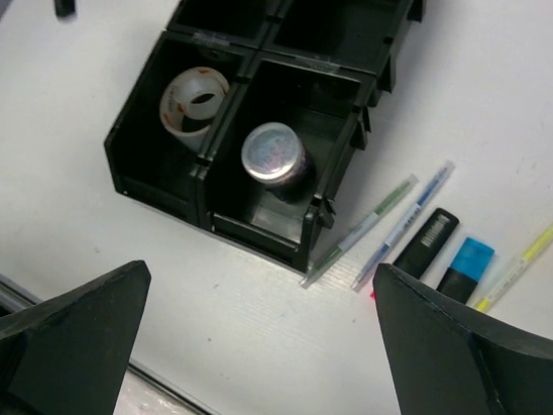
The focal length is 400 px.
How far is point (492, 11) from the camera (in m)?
0.408
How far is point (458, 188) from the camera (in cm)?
37.2
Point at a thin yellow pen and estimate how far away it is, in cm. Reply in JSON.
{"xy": [523, 262], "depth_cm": 33.9}
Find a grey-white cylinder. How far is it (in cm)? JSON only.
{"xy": [272, 154], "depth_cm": 37.6}
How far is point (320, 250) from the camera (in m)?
0.395
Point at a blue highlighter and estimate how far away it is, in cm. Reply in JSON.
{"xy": [467, 268], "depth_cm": 34.1}
